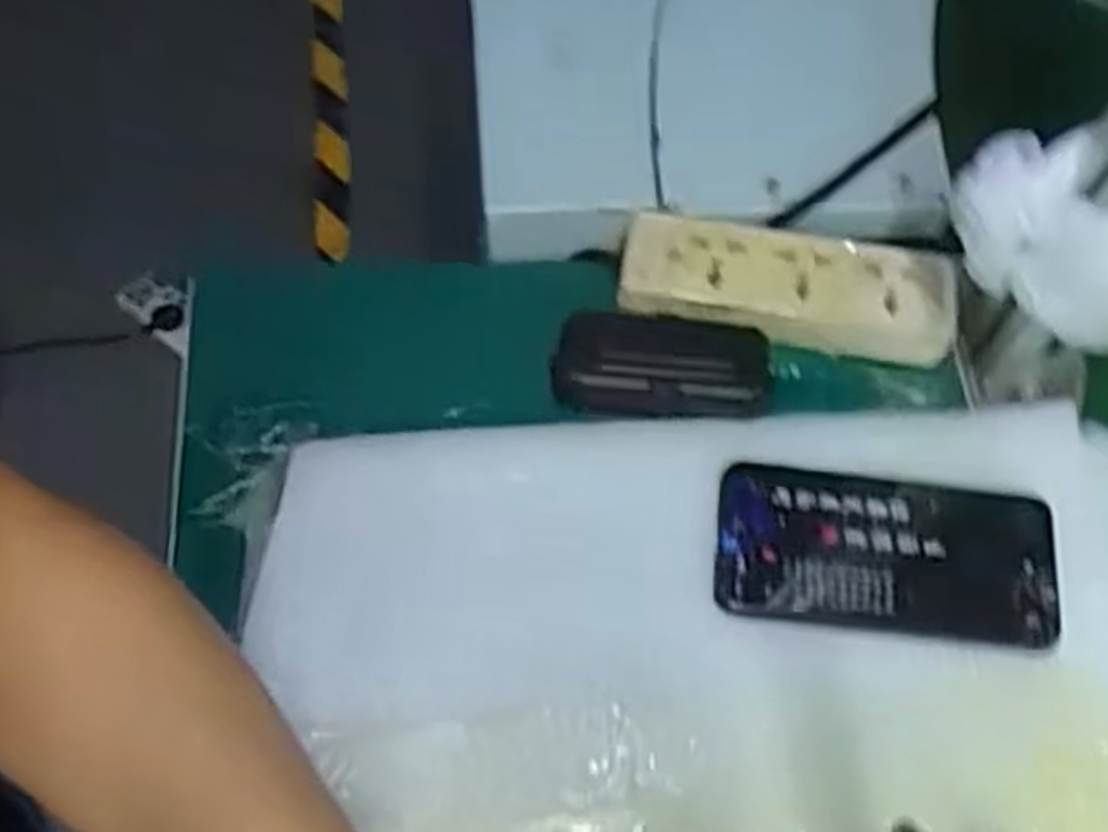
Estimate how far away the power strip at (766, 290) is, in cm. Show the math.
Opposite edges: (619, 267), (957, 318)
Actual span across the line of sight ≈ 17.6 cm
Span in pixels = √((957 − 619)² + (318 − 267)²) = 342 px
Focal length ≈ 1150 px
Depth = focal length × actual span ÷ span in pixels = 1150 × 17.6 ÷ 342 = 59.2 cm
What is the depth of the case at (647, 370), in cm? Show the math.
Opposite edges: (551, 361), (771, 376)
Actual span across the line of sight ≈ 11.0 cm
Span in pixels = √((771 − 551)² + (376 − 361)²) = 221 px
Depth = focal length × actual span ÷ span in pixels = 1150 × 11.0 ÷ 221 = 57.2 cm
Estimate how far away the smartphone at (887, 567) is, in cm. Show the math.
Opposite edges: (717, 536), (1056, 576)
Actual span across the line of sight ≈ 15.8 cm
Span in pixels = √((1056 − 717)² + (576 − 536)²) = 341 px
Depth = focal length × actual span ÷ span in pixels = 1150 × 15.8 ÷ 341 = 53.3 cm
